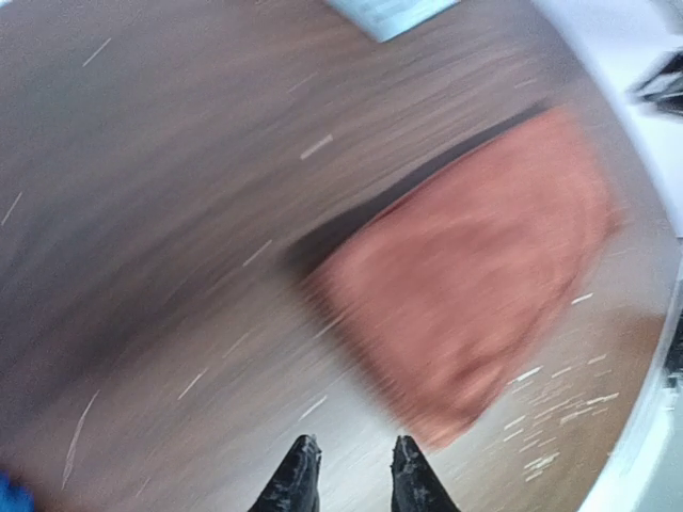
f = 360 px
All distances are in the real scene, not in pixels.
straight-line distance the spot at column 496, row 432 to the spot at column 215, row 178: 259mm.
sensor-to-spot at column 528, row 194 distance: 286mm.
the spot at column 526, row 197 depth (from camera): 284mm.
